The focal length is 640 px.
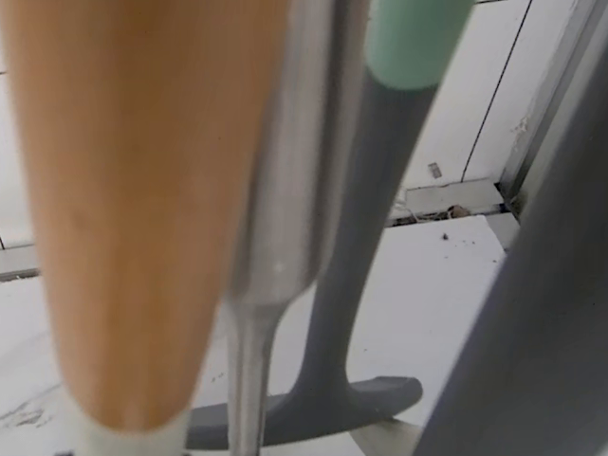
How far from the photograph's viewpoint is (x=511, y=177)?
0.503m

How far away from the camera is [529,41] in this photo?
41.9 centimetres

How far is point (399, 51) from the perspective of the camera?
0.091 m

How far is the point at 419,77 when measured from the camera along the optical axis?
95mm
